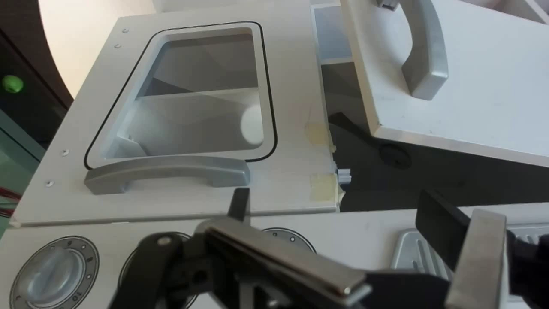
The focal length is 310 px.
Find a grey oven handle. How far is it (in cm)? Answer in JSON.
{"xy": [167, 168], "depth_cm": 22.6}
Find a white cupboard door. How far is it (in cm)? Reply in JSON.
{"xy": [484, 81], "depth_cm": 22.3}
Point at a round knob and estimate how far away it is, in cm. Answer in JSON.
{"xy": [53, 272], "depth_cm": 20.8}
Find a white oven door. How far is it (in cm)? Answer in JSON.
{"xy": [296, 94], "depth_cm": 29.3}
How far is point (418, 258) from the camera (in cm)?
19.6
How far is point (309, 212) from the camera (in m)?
0.226
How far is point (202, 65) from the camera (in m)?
0.413
